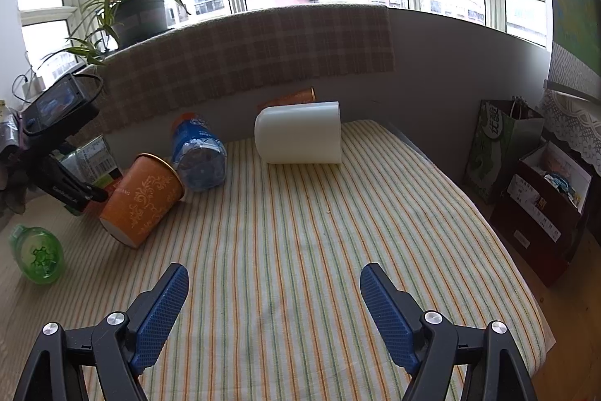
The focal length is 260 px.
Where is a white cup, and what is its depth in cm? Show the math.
Position in the image: (301, 132)
Edge pixels: (254, 135), (340, 132)
Size in the image = √((340 − 254)² + (135 − 132)²) = 86 px
Actual size ≈ 9.6 cm
Distance = focal length × actual size ÷ size in the image = 260 × 9.6 ÷ 86 = 29.0 cm
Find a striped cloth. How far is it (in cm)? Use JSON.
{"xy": [274, 354], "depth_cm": 14.4}
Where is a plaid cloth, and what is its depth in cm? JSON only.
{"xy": [188, 65], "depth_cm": 34.1}
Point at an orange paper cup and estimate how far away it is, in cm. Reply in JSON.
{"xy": [149, 188], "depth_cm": 23.1}
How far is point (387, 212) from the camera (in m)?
0.225
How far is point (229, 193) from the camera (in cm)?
28.5
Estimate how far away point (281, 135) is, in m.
0.274
